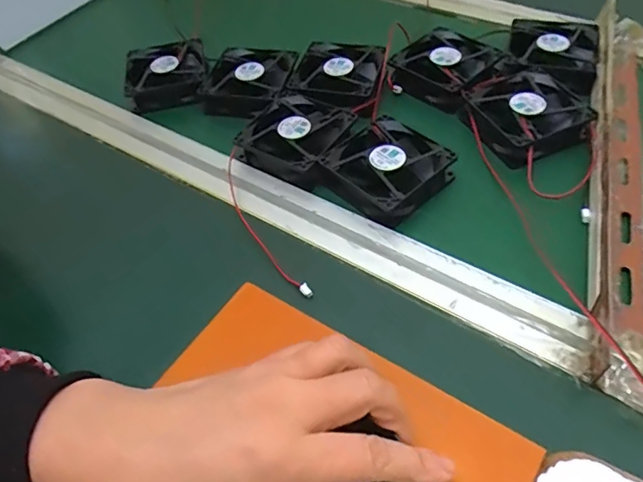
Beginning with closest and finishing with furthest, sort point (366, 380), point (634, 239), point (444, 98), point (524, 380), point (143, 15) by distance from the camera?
point (366, 380) → point (524, 380) → point (634, 239) → point (444, 98) → point (143, 15)

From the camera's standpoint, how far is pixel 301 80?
0.483m

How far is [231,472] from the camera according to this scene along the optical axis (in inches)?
8.17

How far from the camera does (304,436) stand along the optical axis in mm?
222

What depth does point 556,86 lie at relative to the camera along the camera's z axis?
1.475 feet

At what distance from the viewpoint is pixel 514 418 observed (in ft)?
1.053

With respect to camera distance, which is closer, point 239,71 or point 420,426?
point 420,426

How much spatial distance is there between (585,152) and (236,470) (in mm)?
370

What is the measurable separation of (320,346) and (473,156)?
0.250 meters

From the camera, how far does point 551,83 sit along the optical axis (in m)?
0.450

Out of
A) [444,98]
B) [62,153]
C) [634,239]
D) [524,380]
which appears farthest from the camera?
[62,153]

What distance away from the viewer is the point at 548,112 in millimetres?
430

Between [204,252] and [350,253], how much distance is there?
41.3cm

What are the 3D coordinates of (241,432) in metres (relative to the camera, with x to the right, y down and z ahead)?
(-0.033, 0.079, 0.215)

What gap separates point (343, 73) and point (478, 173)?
6.52 inches

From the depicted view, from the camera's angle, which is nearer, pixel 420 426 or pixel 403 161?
pixel 420 426

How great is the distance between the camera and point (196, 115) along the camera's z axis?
51.9cm

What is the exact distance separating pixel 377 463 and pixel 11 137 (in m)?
0.534

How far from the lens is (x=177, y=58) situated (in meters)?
0.525

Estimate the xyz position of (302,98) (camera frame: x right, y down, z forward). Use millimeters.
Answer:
(-17, -129, 468)

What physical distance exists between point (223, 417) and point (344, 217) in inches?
8.40

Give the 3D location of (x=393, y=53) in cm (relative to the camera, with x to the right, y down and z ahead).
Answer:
(6.8, -17.7, 49.2)

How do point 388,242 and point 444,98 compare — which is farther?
point 444,98
